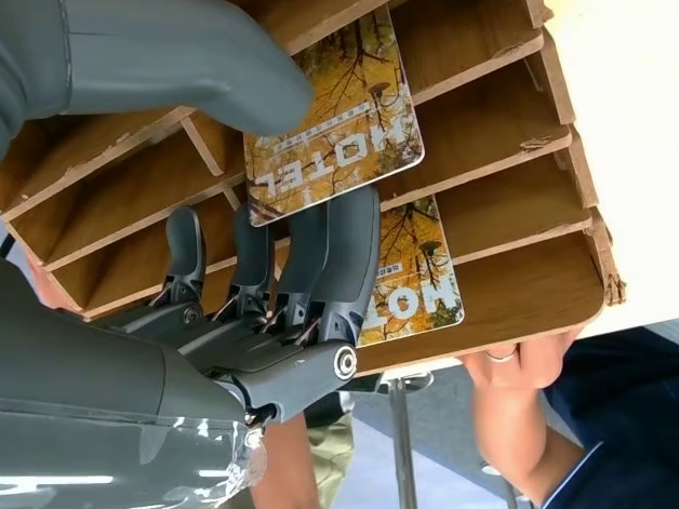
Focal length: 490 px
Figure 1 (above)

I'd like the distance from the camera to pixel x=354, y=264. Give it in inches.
About 5.5 in.
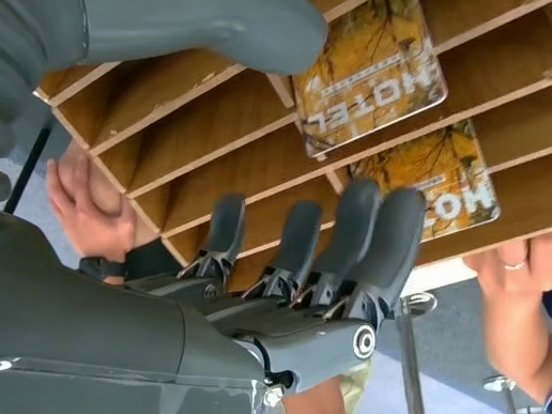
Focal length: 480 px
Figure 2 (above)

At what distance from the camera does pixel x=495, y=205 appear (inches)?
About 7.1 in.
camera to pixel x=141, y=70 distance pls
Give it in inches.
About 10.0 in.
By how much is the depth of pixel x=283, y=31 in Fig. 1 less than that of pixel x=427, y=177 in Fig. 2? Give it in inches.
2.1 in.
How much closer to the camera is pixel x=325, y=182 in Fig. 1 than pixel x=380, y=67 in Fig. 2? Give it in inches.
1.5 in.
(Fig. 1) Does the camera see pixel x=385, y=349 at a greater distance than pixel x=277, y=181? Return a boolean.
True
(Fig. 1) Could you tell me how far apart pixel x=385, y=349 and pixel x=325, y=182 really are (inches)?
About 3.2 in.
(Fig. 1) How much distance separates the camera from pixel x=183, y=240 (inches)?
About 6.8 in.
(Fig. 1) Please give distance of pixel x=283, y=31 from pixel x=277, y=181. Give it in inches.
About 1.7 in.
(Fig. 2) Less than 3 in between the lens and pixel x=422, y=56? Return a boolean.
False
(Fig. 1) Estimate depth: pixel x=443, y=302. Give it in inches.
About 6.2 in.
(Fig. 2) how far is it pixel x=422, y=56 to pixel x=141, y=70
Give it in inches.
About 5.9 in.
